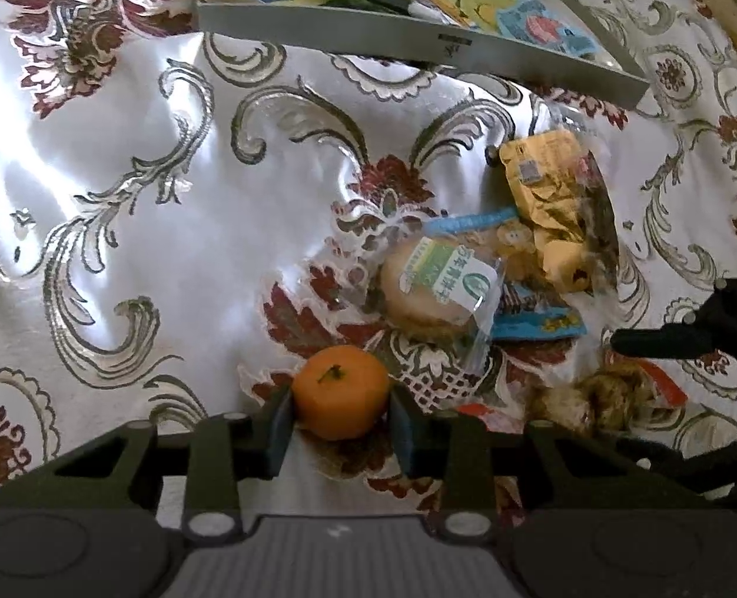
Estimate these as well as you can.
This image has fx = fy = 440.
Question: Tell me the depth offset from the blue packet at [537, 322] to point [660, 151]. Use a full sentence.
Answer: The extra depth of point [660, 151] over the blue packet at [537, 322] is 3.0in.

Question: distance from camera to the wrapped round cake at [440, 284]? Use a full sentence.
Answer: The z-distance from the camera to the wrapped round cake at [440, 284] is 7.5in.

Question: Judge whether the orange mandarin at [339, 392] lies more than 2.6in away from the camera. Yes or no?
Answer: Yes.

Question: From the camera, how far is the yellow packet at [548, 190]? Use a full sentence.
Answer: The z-distance from the camera to the yellow packet at [548, 190] is 9.7in.

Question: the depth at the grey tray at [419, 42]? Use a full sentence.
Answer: Measured from the camera, the grey tray at [419, 42] is 9.9in away.

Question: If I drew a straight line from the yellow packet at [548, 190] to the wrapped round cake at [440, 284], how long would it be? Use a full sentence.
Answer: Taking depth into account, the yellow packet at [548, 190] and the wrapped round cake at [440, 284] are 4.5in apart.

